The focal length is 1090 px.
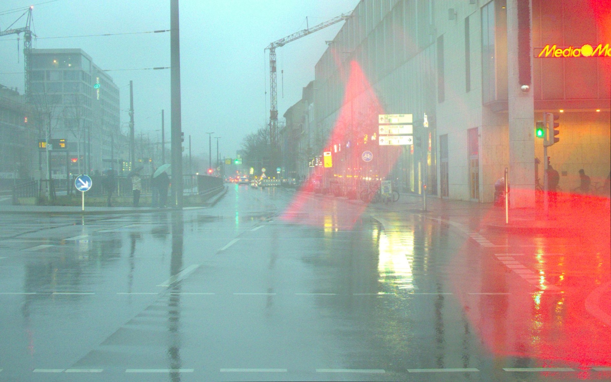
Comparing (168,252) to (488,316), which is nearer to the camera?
(168,252)

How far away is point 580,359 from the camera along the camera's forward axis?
8.61 m

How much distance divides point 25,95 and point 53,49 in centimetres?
191

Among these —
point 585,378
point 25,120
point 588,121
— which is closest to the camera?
point 585,378

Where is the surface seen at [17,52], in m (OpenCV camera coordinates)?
(-10.09, -4.73, 38.55)

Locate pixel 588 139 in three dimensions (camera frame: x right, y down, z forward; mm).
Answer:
(13366, -2224, 51059)

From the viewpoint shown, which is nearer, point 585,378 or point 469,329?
point 585,378

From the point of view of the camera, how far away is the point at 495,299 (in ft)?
168

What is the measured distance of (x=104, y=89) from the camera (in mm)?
39381

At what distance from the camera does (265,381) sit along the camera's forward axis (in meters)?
7.78

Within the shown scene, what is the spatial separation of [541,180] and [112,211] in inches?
697

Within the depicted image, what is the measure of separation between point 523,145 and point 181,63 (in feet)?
48.1

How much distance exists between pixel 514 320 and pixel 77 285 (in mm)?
17881

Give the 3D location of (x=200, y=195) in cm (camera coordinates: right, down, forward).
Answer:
(-499, 42, 5258)

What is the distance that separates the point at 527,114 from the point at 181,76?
569 inches

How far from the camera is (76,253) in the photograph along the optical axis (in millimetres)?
39171

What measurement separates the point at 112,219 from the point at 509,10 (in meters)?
20.4

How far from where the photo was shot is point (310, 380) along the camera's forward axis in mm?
7789

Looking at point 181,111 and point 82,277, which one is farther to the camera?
point 181,111

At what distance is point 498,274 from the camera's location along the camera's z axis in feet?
167

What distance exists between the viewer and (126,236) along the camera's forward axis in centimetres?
3954

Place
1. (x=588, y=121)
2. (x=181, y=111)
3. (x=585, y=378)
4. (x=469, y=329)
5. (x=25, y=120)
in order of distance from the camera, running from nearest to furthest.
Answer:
(x=585, y=378) → (x=25, y=120) → (x=181, y=111) → (x=588, y=121) → (x=469, y=329)

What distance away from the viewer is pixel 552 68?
4844 cm
